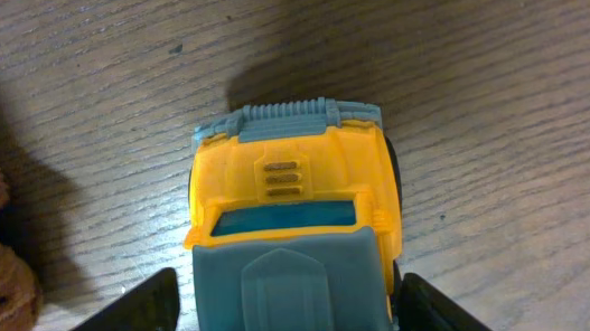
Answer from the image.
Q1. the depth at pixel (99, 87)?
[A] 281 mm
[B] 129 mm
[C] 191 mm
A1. B

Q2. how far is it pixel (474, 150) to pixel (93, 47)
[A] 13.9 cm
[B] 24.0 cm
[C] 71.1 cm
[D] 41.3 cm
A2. A

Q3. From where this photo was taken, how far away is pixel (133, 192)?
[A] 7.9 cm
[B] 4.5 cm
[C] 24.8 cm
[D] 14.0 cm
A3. D

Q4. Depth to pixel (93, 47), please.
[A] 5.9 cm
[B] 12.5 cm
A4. B

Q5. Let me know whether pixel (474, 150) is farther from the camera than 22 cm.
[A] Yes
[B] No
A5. B

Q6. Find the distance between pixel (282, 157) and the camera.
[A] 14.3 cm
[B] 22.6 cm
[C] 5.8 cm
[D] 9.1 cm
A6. D

